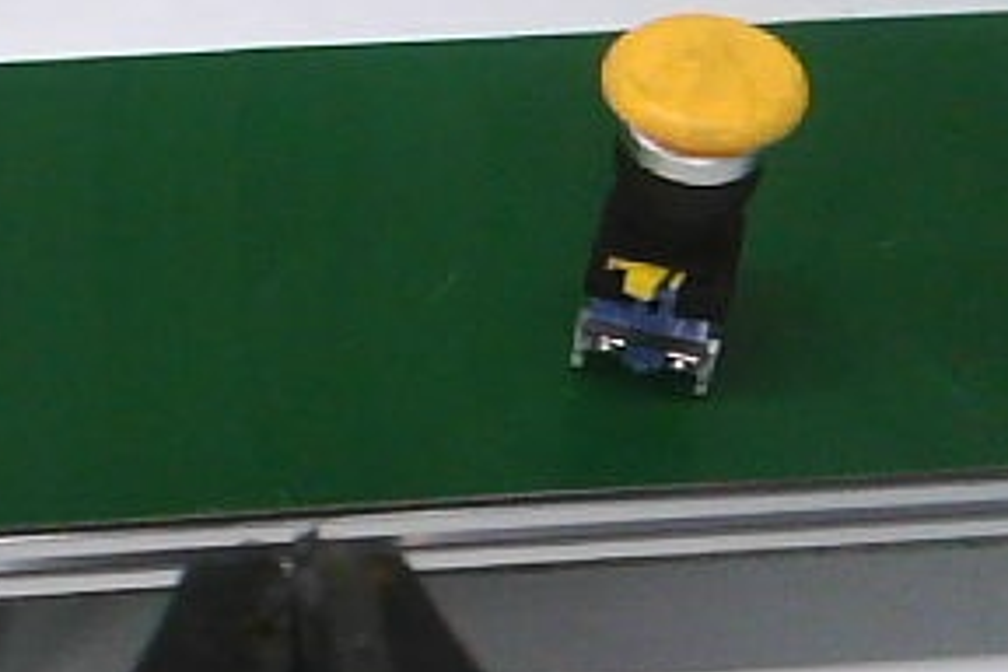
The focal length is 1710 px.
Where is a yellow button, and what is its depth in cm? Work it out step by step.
Location: (694, 82)
Edges: (603, 85), (806, 85)
Span in pixels = 806 - 603 = 203 px
Real span ~ 3.7 cm
Distance from the camera = focal length * real span / span in pixels = 1710 * 3.7 / 203 = 31.2 cm
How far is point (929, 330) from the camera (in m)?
0.379
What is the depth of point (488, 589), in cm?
41.6
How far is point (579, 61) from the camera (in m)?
0.446
